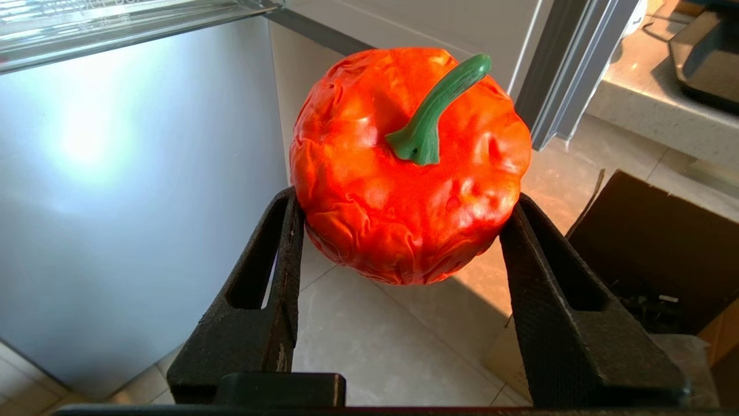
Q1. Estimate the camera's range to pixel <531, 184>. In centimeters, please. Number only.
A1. 150.3

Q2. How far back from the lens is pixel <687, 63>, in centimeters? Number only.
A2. 48.6

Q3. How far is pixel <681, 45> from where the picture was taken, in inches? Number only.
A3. 20.0

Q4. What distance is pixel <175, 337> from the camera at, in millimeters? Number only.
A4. 984

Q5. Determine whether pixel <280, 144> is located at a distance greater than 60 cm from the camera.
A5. yes

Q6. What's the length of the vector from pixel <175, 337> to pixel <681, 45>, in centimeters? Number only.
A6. 120.0

